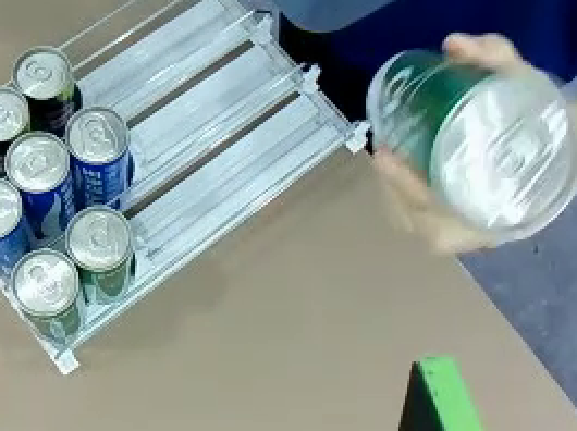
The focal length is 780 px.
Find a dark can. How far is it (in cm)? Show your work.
Position in the image: (35, 166)
Opposite edges: (20, 190), (72, 182)
Size in the image = √((72 - 20)² + (190 - 182)²) = 53 px
Real size ≈ 4.2 cm
Depth = focal length × real size / size in the image = 780 × 4.2 / 53 = 61.8 cm
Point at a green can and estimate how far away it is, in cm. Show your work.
Position in the image: (99, 234)
Opposite edges: (77, 264), (132, 242)
Size in the image = √((132 - 77)² + (264 - 242)²) = 59 px
Real size ≈ 4.5 cm
Depth = focal length × real size / size in the image = 780 × 4.5 / 59 = 59.5 cm
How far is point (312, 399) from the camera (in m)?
0.692
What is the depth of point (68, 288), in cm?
57.5
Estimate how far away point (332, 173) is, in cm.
77.8
